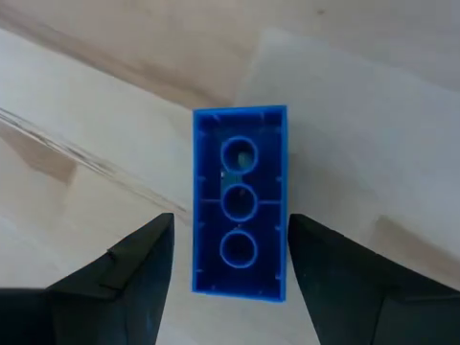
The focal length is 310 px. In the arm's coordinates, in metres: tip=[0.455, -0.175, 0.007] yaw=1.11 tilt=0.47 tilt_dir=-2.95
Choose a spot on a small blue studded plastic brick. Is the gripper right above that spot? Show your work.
Small blue studded plastic brick: pixel (241, 213)
Where the gripper would land: (236, 229)
Gap right in the picture ≈ 0.004 m
Gap up in the picture ≈ 0.006 m
Picture right, in the arm's axes = (cos(yaw), sin(yaw)) = (cos(1.11), sin(1.11)) = (0.445, 0.896)
Picture up, in the arm's axes = (-sin(yaw), cos(yaw)) = (-0.896, 0.445)
Move = gap right × picture right + gap up × picture up = 0.004 × (0.445, 0.896) + 0.006 × (-0.896, 0.445) = (-0.004, 0.006) m
Goal = tip + move = (0.455, -0.175) + (-0.004, 0.006) = (0.451, -0.169) m
Length of the move = √((-0.004)² + 0.006²) = 0.007 m
Lined up (within 0.02 m)? 0.007 < 0.02, so yes
